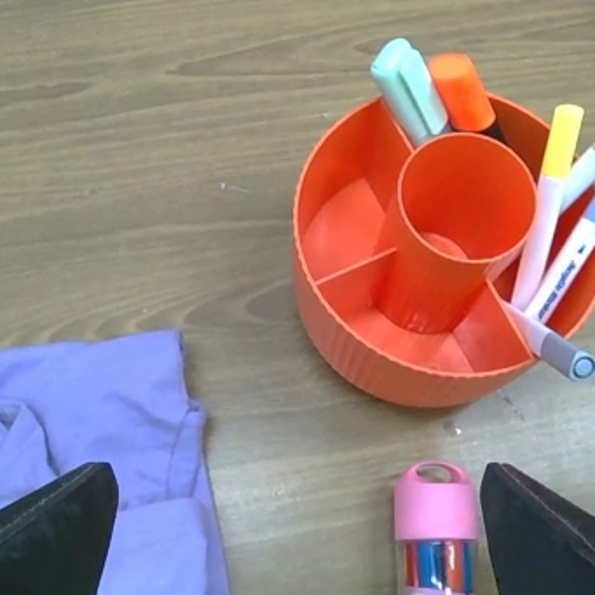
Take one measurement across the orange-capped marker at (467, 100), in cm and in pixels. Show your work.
Actual span ≈ 1.9 cm
Edge pixels: (446, 109), (485, 93)
Span in pixels = √((485 - 446)² + (109 - 93)²) = 42 px
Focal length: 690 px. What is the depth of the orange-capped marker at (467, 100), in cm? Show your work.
Distance = focal length × actual span / span in pixels = 690 × 1.9 / 42 = 31.2 cm
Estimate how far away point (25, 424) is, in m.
0.35
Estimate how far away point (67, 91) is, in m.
0.42
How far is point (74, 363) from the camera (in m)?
0.36
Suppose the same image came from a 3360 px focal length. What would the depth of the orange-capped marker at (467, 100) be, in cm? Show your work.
Distance = focal length × actual span / span in pixels = 3360 × 1.9 / 42 = 152.0 cm
